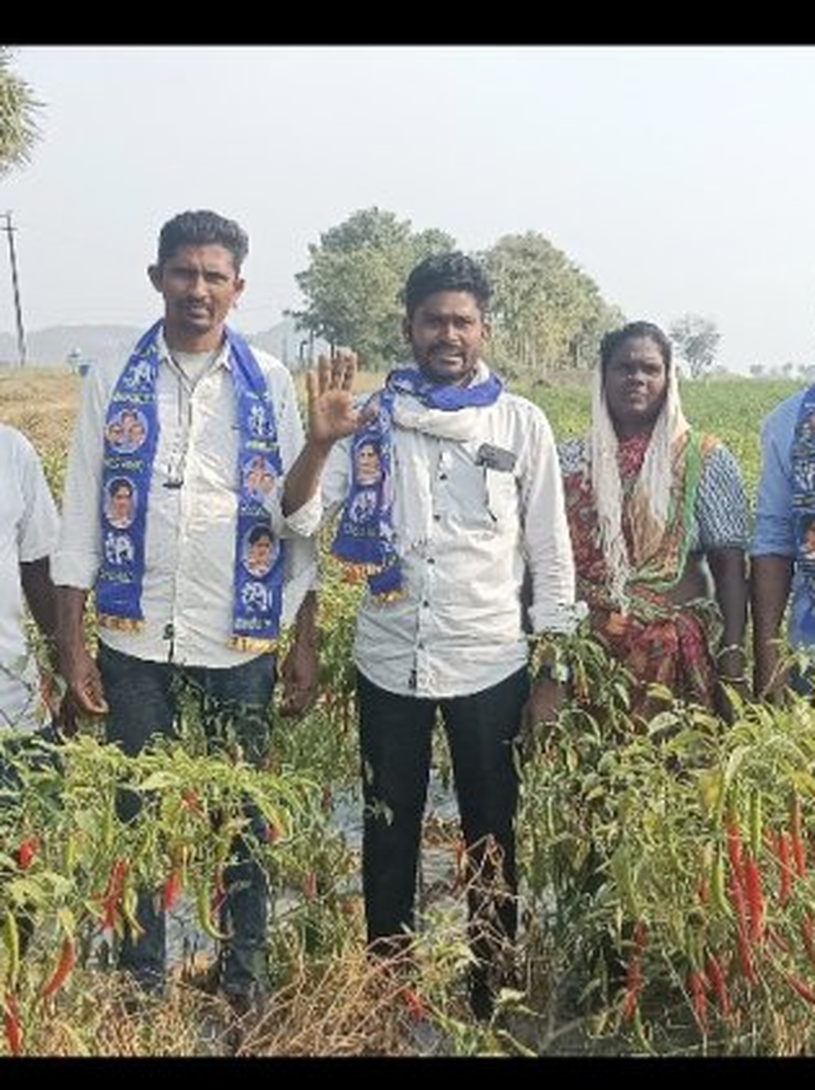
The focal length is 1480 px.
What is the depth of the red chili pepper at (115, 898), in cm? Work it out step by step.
Edges: (119, 859), (109, 929)
Physical span: about 10.3 cm
Span in the image = sqrt((119 - 109)^2 + (929 - 859)^2) = 71 px
Depth = focal length * physical span / span in the image = 1480 * 10.3 / 71 = 214.7 cm
